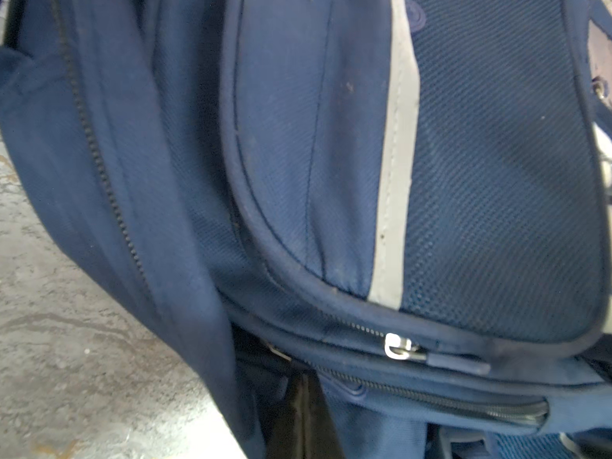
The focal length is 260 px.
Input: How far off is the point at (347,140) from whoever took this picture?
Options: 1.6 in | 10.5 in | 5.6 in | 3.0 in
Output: 3.0 in
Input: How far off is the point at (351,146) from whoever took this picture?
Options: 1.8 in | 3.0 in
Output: 3.0 in
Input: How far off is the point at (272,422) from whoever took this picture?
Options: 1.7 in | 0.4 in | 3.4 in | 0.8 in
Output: 3.4 in
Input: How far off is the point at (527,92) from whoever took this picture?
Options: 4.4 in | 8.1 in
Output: 4.4 in
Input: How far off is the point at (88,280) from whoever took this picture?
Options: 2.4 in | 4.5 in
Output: 4.5 in
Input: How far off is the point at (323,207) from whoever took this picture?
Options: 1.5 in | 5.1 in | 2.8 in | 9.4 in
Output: 2.8 in
